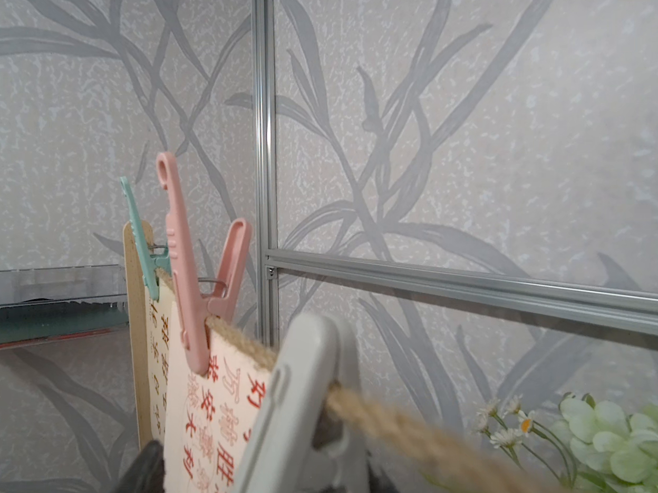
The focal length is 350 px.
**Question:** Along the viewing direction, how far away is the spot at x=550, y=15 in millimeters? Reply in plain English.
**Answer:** The spot at x=550, y=15 sits 426 millimetres from the camera.

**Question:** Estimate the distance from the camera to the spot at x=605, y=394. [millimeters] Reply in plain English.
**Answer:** From the lens, the spot at x=605, y=394 is about 418 millimetres away.

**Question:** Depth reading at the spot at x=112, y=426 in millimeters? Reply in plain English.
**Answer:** In camera coordinates, the spot at x=112, y=426 has a depth of 545 millimetres.

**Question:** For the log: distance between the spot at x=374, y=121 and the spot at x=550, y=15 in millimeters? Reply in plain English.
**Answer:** Between the spot at x=374, y=121 and the spot at x=550, y=15, the distance is 219 millimetres.

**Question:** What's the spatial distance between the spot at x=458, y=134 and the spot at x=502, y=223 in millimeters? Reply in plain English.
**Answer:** The segment joining the spot at x=458, y=134 and the spot at x=502, y=223 has a length of 116 millimetres.

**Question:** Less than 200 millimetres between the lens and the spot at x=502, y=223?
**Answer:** no

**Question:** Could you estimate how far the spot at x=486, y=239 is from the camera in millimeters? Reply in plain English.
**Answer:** The spot at x=486, y=239 appears at a camera distance of 481 millimetres.

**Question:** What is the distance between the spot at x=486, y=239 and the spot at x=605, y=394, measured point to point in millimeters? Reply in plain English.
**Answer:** The 3D distance between the spot at x=486, y=239 and the spot at x=605, y=394 comes to 178 millimetres.

